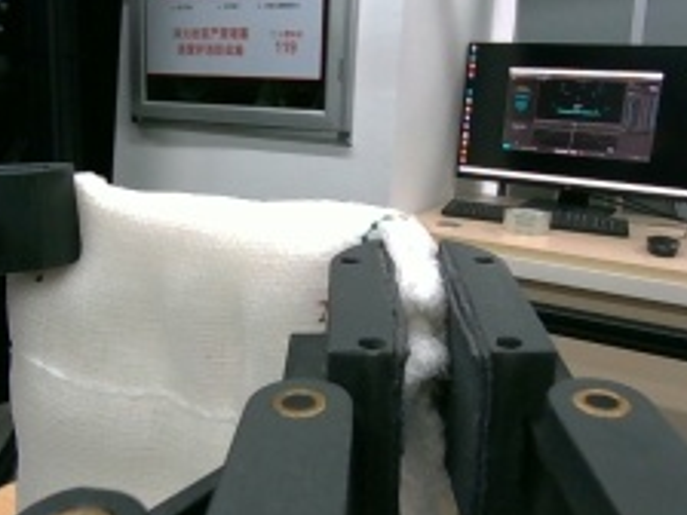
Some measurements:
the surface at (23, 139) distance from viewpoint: 152 cm.
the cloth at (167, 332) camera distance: 15 cm.
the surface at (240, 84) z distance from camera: 157 cm.
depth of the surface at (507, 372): 8 cm.
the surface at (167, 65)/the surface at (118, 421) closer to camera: The surface at (118, 421).
